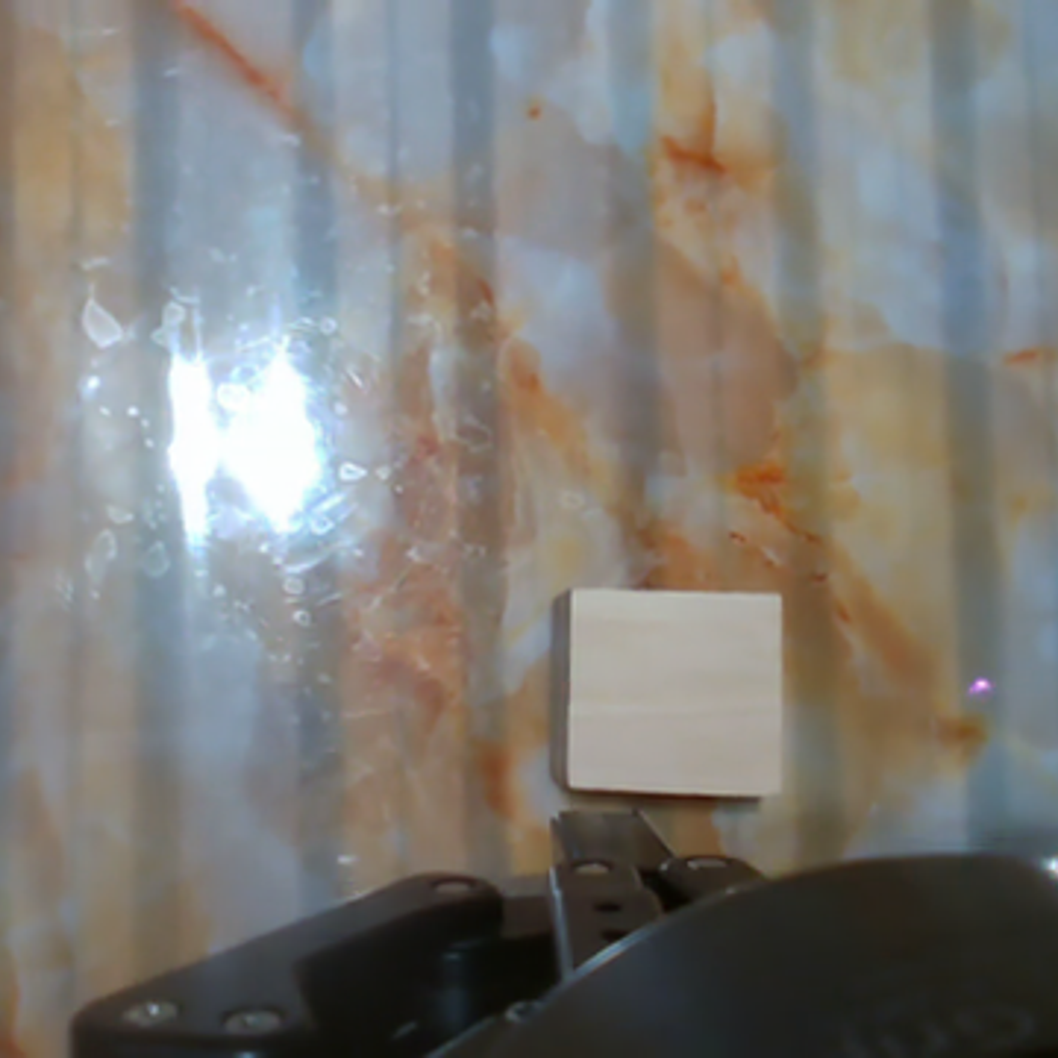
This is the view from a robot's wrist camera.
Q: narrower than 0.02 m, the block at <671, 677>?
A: No.
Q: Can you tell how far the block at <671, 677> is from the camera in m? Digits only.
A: 0.319
